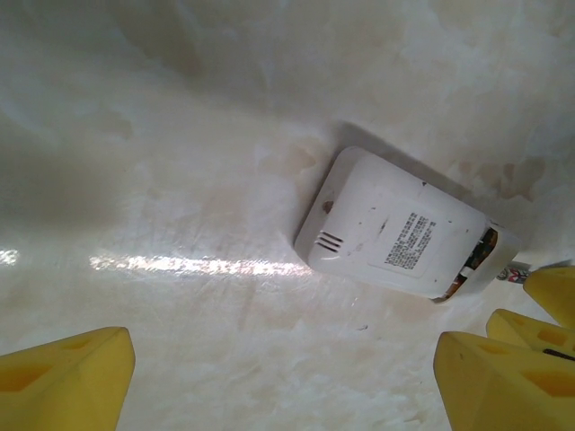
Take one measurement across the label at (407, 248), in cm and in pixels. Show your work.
Actual span ≈ 2.5 cm
Edges: (398, 266), (425, 217)
Span in pixels = √((425 - 398)² + (266 - 217)²) = 56 px
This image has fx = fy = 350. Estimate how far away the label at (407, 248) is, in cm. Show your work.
Distance from the camera = focal length × actual span / span in pixels = 350 × 2.5 / 56 = 15.6 cm
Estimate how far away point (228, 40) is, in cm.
11.3
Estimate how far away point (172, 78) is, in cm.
11.1
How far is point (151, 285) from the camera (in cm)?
13.5
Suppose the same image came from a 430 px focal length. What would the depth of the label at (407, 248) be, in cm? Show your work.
Distance from the camera = focal length × actual span / span in pixels = 430 × 2.5 / 56 = 19.2 cm
